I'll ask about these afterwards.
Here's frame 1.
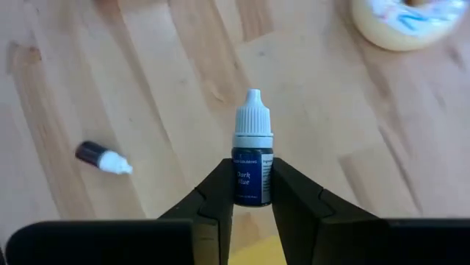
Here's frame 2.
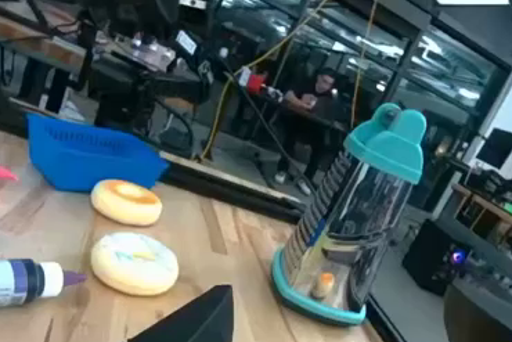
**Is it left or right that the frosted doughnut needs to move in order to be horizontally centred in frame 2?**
Right.

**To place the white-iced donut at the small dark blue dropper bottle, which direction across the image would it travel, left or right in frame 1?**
Left.

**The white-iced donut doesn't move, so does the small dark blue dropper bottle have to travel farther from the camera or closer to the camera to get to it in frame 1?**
Farther.

